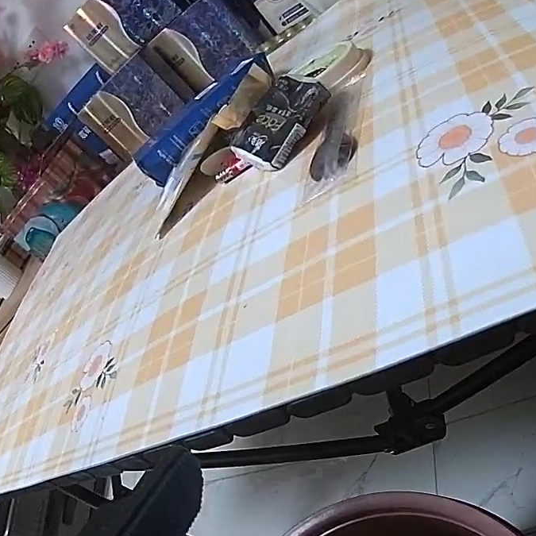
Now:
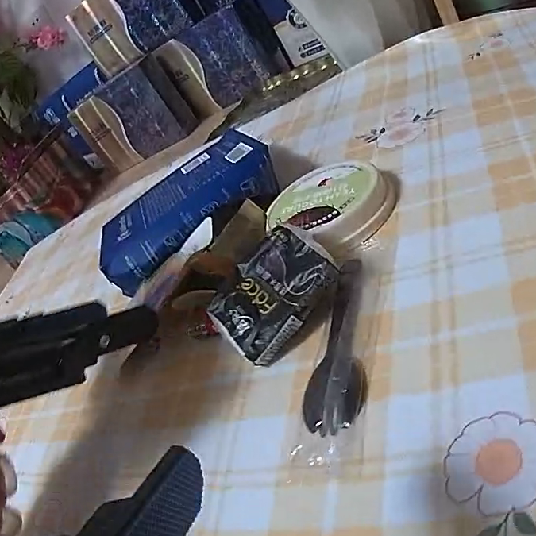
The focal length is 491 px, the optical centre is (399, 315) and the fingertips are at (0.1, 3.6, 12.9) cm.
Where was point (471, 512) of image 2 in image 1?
[438, 167]
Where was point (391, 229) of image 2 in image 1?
[368, 73]
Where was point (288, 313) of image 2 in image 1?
[294, 123]
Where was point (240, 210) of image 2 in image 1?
[248, 74]
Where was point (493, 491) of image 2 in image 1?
[452, 151]
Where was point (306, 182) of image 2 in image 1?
[298, 67]
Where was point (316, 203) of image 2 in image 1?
[308, 71]
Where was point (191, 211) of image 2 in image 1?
[209, 106]
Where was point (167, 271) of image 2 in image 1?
[195, 144]
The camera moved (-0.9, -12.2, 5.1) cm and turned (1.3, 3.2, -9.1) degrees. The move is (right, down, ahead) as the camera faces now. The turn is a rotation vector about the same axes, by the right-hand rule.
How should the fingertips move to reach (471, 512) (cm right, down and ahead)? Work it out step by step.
Match in image 1: (438, 167)
Lens distortion: large, but it mostly cancels out here
Corrected for the turn = (438, 167) rotated by (-1.3, -3.2, 9.1) degrees = (432, 185)
Parallax in y = 185 - 512 = -327 px
Pixels from centre = 185 - 315 = -130 px
Depth = (focal length * move down - pixels from centre * move ahead) / parallax = (491 * (-12.2) - (-130) * 5.1) / (-327) = (-5990.2 - (-663)) / (-327) = -5327.2 / (-327) = 16.3 cm
Right of the camera ~ 2.5 cm
Down from the camera ~ 7.0 cm
Offset = (right, down, depth) - fingertips = (2.5, 7.0, 16.3) - (0.1, 3.6, 12.9) = (2.4, 3.4, 3.4) cm
Is that point where the fingertips would close? no
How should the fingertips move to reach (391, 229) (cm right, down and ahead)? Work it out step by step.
Match in image 1: (368, 73)
Lens distortion: too large to triangulate
Depth ~ 27.4 cm
Right of the camera = (x - centre x) * depth / focal length = (391 - 399) * 27.4 / 491 = -0.4 cm
Down from the camera = (y - centre y) * depth / focal length = (229 - 315) * 27.4 / 491 = -4.8 cm
Offset = (right, down, depth) - fingertips = (-0.4, -4.8, 27.4) - (0.1, 3.6, 12.9) = (-0.5, -8.4, 14.5) cm
Is that point where the fingertips would close? no
